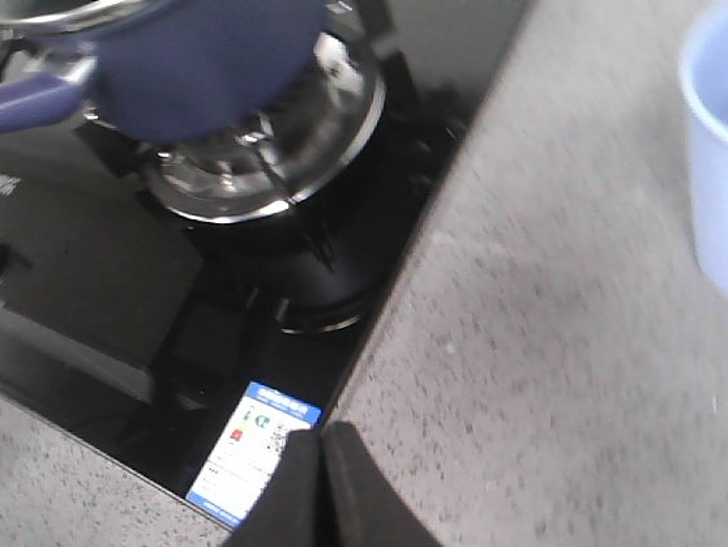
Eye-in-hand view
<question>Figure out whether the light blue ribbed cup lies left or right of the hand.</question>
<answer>right</answer>
